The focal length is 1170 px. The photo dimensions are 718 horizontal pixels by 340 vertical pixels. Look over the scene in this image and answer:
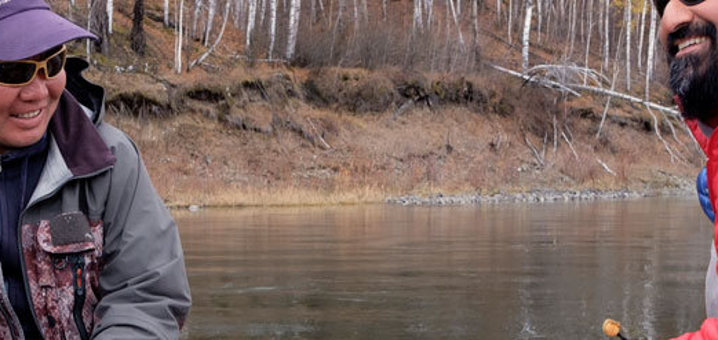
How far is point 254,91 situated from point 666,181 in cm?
1182

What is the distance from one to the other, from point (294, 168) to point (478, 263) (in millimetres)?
13826

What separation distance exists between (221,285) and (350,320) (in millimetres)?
2226

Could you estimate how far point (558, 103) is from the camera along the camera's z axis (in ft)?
108

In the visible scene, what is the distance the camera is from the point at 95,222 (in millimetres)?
2753

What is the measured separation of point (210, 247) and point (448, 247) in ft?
9.78

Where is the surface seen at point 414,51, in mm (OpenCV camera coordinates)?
(1535, -3296, 32668)

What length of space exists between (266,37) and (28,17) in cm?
2918

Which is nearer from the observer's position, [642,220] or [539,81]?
[642,220]

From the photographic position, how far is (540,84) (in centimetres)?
3303

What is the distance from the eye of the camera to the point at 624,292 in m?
10.1

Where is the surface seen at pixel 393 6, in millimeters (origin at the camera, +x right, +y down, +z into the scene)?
(1205, -5733, 41098)

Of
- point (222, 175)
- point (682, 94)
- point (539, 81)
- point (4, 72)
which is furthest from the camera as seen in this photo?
point (539, 81)

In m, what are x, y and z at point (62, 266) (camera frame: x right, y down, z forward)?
(-0.69, 0.22, 2.71)

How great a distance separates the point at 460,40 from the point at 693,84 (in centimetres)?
3315

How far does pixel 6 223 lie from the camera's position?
2697 mm

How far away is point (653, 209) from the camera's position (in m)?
23.8

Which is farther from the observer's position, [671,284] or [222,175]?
[222,175]

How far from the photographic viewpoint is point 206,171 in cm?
2477

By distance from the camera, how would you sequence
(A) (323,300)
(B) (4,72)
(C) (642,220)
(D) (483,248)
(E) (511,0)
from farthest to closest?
(E) (511,0), (C) (642,220), (D) (483,248), (A) (323,300), (B) (4,72)

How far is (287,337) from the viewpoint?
7.64m

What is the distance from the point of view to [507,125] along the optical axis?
3153 cm

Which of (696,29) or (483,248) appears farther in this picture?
(483,248)
